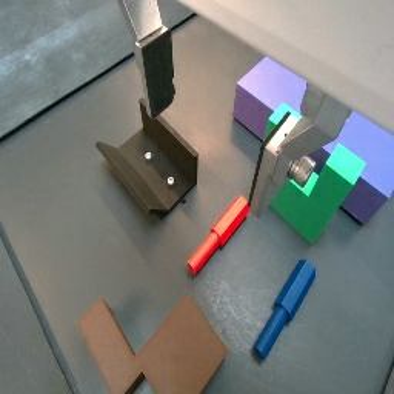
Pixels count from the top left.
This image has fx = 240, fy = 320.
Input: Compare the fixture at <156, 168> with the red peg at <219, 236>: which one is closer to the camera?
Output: the red peg
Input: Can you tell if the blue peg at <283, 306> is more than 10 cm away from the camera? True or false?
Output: true
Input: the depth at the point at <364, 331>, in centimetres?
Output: 26.6 cm
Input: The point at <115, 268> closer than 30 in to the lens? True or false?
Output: true
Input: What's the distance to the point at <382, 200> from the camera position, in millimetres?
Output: 284 mm
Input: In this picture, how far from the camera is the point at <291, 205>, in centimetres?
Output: 30.4 cm
